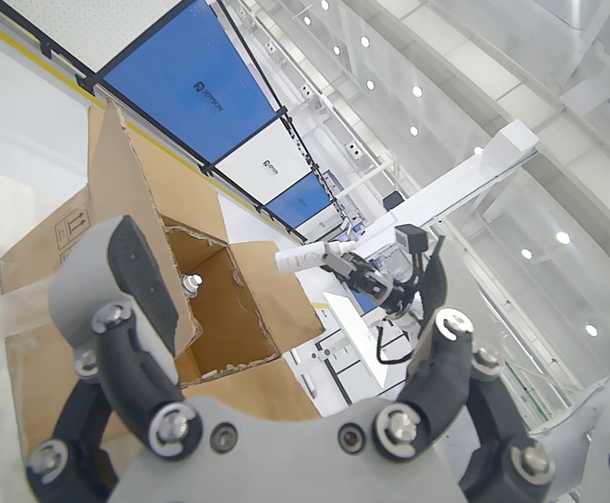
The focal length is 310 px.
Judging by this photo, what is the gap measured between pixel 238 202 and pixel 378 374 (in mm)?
2730

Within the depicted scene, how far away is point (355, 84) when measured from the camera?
6905 mm

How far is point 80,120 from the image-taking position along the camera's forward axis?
168.3 cm

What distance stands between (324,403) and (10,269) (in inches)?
105.29

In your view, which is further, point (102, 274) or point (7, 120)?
point (7, 120)

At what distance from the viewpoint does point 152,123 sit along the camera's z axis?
2385 millimetres

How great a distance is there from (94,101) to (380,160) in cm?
605.1

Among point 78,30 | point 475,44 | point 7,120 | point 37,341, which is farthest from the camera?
point 475,44

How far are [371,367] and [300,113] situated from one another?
6.405 m

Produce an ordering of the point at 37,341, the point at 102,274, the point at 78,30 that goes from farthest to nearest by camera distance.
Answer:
the point at 78,30 → the point at 37,341 → the point at 102,274

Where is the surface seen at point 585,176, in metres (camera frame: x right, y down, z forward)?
(4.023, -1.059, 4.270)

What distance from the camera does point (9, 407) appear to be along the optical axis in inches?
11.07

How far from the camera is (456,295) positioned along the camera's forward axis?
0.098 metres

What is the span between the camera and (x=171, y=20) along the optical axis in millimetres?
1802

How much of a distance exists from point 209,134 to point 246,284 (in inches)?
104.11

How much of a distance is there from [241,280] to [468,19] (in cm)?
605.3

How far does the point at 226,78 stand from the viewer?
92.60 inches

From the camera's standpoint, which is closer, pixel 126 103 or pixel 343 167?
pixel 126 103

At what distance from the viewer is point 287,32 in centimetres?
684.6

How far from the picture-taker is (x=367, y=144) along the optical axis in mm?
6928

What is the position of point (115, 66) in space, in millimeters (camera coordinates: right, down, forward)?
(-1317, -1283, 1888)

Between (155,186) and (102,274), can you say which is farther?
(155,186)

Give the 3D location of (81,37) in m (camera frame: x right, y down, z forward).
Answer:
(-1.396, -1.333, 1.640)
